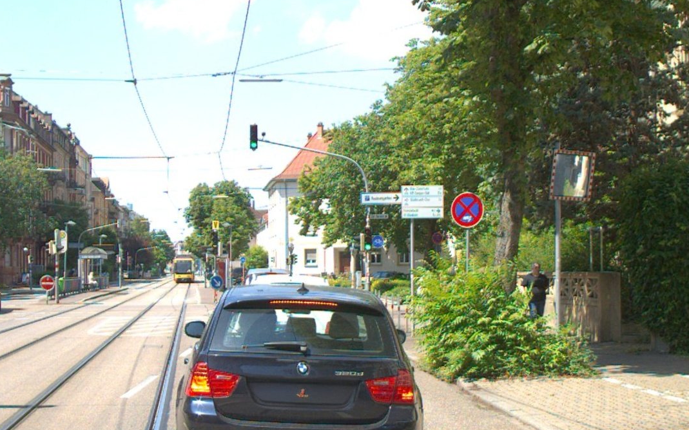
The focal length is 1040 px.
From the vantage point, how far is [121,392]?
42.9 feet

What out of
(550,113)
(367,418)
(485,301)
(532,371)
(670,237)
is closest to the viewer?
(367,418)

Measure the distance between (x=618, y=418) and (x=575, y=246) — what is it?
49.3ft

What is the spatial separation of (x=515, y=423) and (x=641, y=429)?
145 cm

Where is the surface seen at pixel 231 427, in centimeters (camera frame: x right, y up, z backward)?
(-72, -129, -655)

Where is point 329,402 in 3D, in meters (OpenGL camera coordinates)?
(-0.10, -1.15, -6.63)

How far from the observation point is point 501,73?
16.5 m

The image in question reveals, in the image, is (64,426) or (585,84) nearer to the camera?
(64,426)

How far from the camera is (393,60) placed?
4888 cm

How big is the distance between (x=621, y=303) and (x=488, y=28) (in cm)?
804

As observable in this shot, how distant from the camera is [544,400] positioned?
43.9ft

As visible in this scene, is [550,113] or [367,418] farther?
[550,113]

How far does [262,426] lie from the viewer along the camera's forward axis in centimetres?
658

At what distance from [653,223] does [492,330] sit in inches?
162

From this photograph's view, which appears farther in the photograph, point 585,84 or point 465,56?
point 585,84

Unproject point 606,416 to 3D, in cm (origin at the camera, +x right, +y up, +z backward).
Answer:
(289, -213, -1168)

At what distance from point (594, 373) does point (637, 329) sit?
6.45 metres

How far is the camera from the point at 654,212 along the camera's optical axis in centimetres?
1839

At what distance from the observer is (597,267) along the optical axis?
23492 millimetres

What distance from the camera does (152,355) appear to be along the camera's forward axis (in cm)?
1877

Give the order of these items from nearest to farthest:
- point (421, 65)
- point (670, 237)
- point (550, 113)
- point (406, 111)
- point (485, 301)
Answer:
1. point (485, 301)
2. point (670, 237)
3. point (550, 113)
4. point (421, 65)
5. point (406, 111)

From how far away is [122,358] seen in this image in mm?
17938

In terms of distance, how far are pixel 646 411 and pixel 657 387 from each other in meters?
2.10
